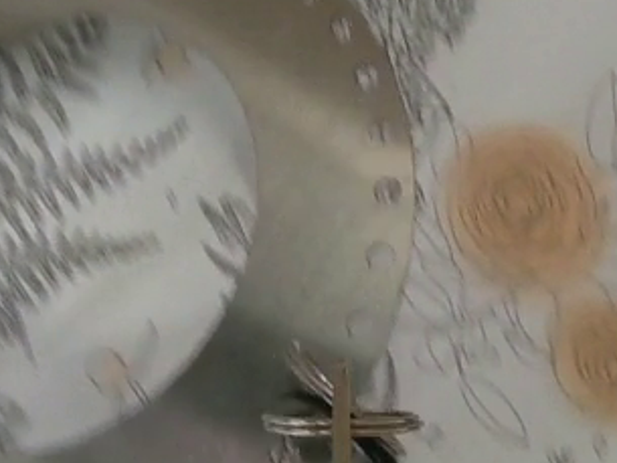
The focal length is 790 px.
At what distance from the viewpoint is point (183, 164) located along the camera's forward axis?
0.183m

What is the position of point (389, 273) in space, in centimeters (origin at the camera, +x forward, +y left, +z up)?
(18.0, -1.8, -1.0)

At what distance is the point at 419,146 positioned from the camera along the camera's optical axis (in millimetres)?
191

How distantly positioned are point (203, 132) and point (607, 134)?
101 mm

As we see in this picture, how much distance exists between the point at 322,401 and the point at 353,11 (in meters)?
0.092

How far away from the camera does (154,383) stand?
0.563ft

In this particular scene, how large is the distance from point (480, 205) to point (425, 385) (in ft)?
0.149

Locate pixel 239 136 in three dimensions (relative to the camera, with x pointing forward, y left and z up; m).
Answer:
(0.186, 0.016, 0.022)

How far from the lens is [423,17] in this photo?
19.9cm

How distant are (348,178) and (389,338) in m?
0.038

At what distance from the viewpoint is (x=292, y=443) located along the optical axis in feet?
0.552

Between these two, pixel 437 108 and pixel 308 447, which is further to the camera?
pixel 437 108

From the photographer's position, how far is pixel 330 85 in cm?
18.5

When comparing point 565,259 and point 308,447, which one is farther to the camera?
point 565,259

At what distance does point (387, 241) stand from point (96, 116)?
0.238 ft

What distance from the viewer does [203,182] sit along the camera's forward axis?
183 millimetres

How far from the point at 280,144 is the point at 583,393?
92mm

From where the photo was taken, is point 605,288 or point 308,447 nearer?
point 308,447

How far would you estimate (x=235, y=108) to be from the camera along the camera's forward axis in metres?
0.187

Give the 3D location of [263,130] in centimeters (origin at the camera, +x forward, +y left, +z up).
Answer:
(18.3, 1.0, 2.3)

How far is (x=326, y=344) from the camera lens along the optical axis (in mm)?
175
